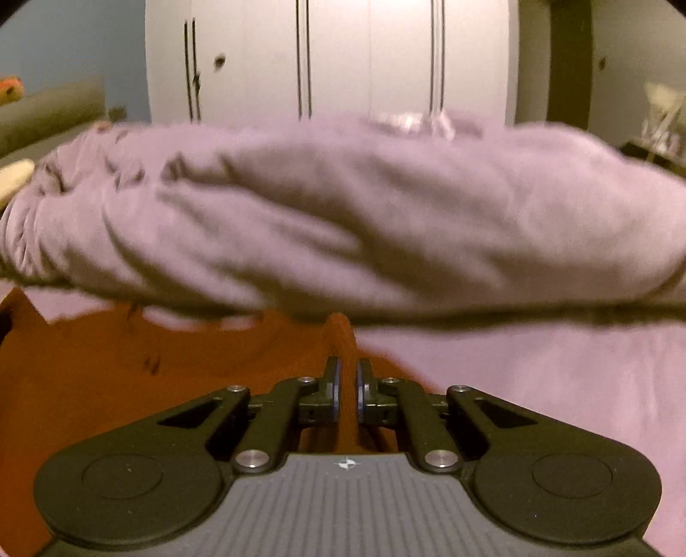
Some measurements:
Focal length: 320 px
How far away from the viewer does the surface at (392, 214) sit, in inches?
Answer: Approximately 9.8 inches
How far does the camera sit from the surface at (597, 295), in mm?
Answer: Approximately 251 millimeters
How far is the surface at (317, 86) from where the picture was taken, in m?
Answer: Approximately 1.653 meters
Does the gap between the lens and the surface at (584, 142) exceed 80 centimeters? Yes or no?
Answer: No
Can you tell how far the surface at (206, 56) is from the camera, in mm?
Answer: Approximately 1540 millimeters
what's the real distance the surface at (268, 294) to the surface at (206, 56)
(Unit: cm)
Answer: Approximately 217.5 centimeters
